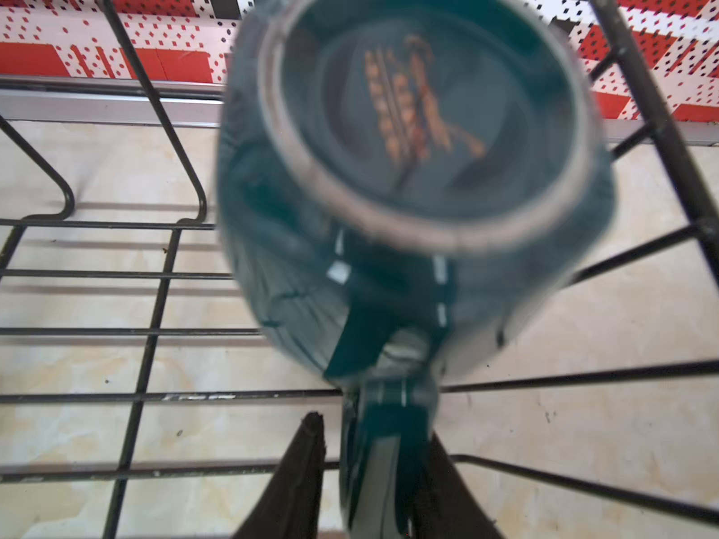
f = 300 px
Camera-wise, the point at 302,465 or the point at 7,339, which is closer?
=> the point at 302,465
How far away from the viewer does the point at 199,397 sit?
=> roughly 14.9 cm
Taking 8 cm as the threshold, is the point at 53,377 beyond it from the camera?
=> yes
